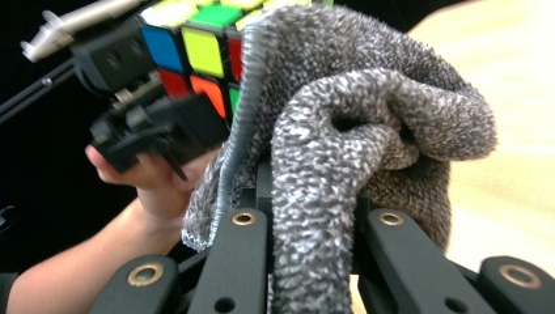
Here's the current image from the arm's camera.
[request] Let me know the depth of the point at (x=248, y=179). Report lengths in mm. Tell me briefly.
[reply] Relative to the camera, the point at (x=248, y=179) sits at a depth of 92 mm.
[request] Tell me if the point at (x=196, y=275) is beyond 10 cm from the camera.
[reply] no
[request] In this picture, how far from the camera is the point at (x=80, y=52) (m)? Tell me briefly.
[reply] The distance from the camera to the point at (x=80, y=52) is 0.165 m.
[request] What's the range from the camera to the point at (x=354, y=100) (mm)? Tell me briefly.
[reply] The estimated depth of the point at (x=354, y=100) from the camera is 77 mm.
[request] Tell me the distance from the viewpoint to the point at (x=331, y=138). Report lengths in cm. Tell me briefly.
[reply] Along the camera's viewing axis, the point at (x=331, y=138) is 7.6 cm out.
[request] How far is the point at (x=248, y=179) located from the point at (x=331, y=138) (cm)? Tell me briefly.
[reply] As the crow flies, the point at (x=248, y=179) to the point at (x=331, y=138) is 3.2 cm.
